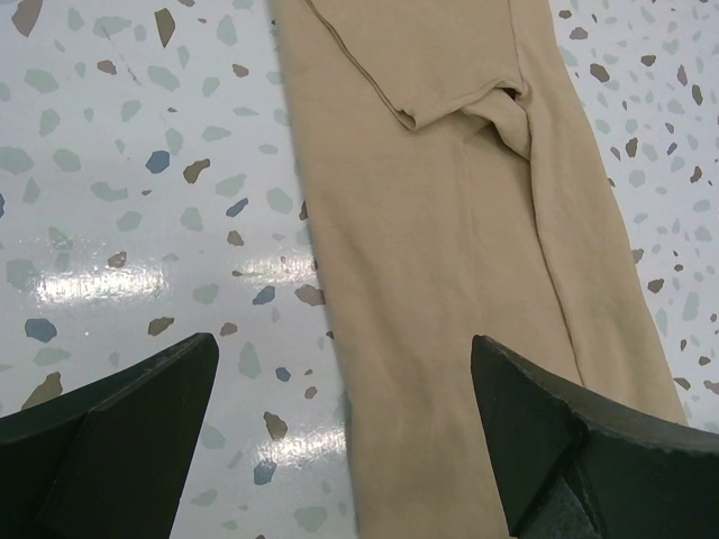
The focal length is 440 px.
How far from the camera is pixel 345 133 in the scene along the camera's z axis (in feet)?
0.973

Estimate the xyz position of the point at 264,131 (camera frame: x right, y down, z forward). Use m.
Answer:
(-0.067, -0.092, 0.285)

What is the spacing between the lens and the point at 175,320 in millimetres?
254

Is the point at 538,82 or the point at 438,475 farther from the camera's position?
the point at 538,82

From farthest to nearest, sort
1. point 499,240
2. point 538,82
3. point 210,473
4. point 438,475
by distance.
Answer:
point 538,82 > point 499,240 > point 438,475 > point 210,473

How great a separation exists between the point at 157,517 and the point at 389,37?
0.312 m

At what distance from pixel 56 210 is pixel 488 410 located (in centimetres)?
25.2

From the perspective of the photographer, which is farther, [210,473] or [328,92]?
[328,92]

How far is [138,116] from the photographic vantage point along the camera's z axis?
0.264 m

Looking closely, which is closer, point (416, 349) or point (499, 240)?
point (416, 349)

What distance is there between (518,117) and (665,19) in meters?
0.233

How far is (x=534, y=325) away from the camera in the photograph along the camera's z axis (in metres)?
0.316

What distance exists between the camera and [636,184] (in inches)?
14.52

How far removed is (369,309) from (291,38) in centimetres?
18.9

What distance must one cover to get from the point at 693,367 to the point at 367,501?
29.1cm

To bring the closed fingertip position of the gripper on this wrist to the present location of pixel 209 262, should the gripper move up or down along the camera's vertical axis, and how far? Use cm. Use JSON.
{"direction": "up", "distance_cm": 3.1}

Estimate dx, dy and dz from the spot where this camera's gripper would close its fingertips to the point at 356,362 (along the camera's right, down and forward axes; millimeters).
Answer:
(2, 32, 131)

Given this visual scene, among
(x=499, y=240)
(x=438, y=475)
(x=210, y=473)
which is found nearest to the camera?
(x=210, y=473)

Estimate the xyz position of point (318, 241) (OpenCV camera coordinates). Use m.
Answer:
(-0.031, -0.020, 0.280)

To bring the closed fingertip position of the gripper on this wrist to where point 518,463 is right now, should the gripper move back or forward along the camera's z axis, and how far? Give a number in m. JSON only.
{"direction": "back", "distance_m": 0.043}

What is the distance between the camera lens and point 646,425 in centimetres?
7.6

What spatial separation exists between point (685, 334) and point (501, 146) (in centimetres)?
22.2

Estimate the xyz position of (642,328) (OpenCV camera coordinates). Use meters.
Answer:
(0.209, 0.042, 0.330)

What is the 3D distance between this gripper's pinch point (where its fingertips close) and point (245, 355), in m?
0.133

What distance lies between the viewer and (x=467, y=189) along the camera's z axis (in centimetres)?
31.4

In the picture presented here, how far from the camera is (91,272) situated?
245mm

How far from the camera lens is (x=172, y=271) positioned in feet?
0.844
